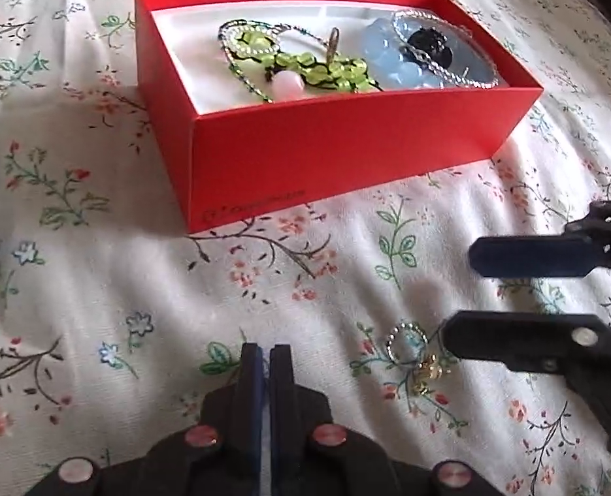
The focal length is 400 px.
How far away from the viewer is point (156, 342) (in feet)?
0.392

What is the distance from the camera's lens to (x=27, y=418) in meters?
0.094

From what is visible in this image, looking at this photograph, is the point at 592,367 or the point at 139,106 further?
the point at 139,106

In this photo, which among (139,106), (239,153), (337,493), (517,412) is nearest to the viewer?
(337,493)

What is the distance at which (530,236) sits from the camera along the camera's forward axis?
0.489 ft

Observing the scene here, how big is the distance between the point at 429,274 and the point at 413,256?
0.034ft

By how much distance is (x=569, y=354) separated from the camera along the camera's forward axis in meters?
0.094

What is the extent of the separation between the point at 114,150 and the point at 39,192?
0.036 metres

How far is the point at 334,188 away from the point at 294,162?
1.30 inches

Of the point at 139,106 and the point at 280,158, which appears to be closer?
the point at 280,158

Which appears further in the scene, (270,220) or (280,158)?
(270,220)

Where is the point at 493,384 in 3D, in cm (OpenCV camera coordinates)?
(8.0, 5.6, 14.9)

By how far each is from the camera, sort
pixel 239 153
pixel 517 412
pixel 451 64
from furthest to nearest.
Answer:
pixel 451 64, pixel 517 412, pixel 239 153

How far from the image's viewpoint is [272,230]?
0.151 meters

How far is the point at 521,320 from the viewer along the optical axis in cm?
10.9

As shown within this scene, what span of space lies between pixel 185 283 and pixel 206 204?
2.8cm

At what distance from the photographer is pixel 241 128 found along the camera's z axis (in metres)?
0.107

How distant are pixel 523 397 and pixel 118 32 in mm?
275

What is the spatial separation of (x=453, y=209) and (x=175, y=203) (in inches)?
4.95

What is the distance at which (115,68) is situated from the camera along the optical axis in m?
0.171

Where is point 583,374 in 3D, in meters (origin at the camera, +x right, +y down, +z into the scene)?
(0.079, 0.034, 0.088)

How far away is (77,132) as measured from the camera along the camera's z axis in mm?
145

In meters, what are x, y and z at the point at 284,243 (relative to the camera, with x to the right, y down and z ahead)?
(-0.008, -0.002, 0.149)
